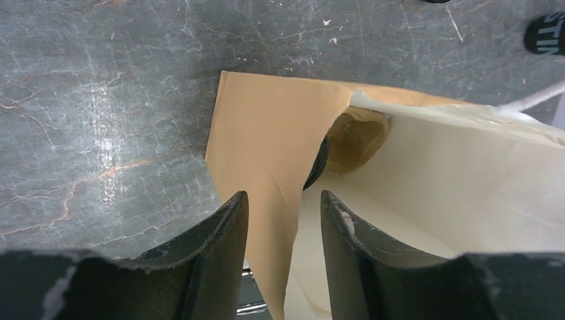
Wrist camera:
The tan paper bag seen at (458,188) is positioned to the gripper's right.
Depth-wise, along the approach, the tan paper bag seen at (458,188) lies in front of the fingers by 7.3 cm.
